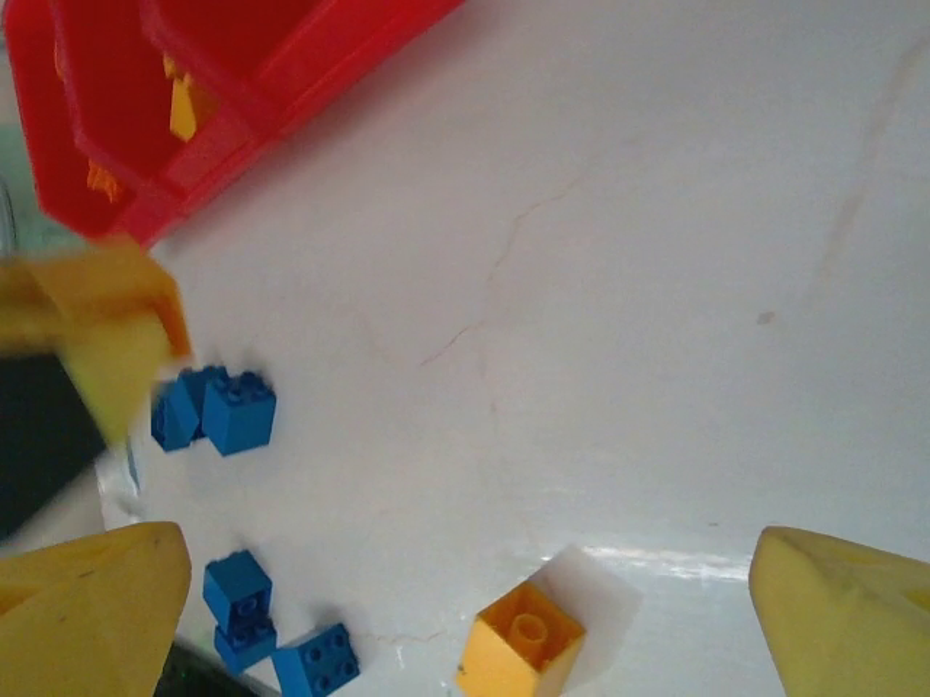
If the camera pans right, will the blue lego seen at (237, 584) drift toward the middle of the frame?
No
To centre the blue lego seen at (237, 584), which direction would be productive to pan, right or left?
Left
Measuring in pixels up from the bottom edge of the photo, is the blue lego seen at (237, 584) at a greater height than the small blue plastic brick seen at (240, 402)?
No
